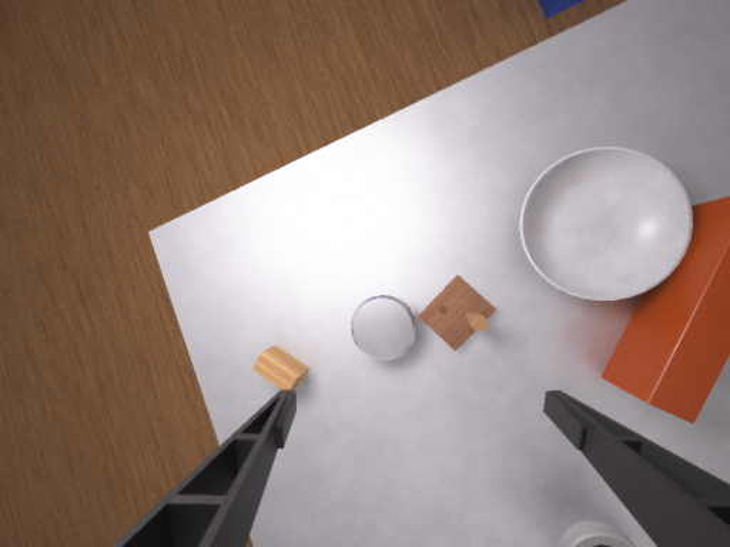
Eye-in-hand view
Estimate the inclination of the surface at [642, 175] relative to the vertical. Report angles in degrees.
36 deg

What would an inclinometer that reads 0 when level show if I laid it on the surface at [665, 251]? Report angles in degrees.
56 deg

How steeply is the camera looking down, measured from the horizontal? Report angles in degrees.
80 deg

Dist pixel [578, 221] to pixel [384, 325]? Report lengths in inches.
10.8 inches

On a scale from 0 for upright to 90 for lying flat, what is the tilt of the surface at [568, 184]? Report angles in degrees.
53 deg

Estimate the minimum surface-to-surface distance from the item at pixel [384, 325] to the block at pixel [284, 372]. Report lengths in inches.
3.4 inches

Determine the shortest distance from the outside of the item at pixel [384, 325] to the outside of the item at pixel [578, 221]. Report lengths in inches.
5.9 inches

